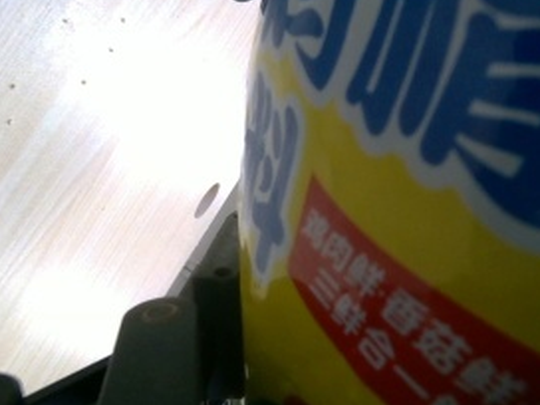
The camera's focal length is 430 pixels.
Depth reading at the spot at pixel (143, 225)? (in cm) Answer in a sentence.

The depth is 39.7 cm.

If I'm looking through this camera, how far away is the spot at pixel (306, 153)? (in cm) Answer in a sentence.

It's 5.8 cm away.

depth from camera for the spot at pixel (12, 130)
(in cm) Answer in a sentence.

The depth is 19.4 cm.

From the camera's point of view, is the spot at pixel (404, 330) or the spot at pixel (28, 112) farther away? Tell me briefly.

The spot at pixel (28, 112).

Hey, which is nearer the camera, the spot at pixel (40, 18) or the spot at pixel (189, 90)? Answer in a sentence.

The spot at pixel (40, 18) is the nearer one.

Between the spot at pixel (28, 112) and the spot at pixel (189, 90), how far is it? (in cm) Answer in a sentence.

I'd say 15.8 cm.

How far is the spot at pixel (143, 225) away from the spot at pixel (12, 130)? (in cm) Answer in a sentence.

It's about 20.9 cm.

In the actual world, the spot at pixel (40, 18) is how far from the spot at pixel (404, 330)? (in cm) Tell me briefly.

About 18.7 cm.

